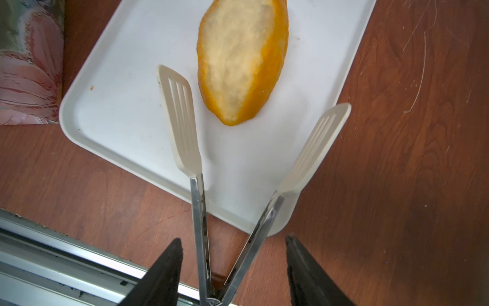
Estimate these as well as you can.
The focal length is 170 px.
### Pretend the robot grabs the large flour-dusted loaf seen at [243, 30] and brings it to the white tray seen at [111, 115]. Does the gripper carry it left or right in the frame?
left

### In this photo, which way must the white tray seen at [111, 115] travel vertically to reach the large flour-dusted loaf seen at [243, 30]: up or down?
up

